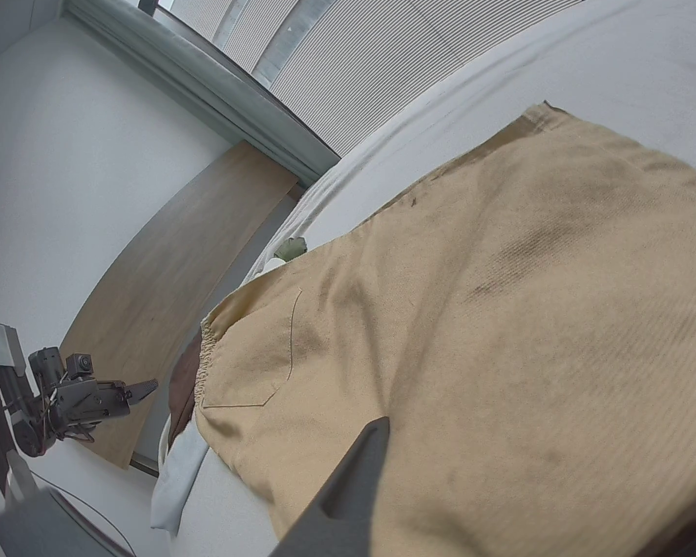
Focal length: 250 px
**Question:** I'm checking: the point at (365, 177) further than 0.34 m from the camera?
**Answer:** Yes

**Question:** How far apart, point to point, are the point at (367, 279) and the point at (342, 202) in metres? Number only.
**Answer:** 0.305

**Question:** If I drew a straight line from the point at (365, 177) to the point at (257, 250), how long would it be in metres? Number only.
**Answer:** 0.844

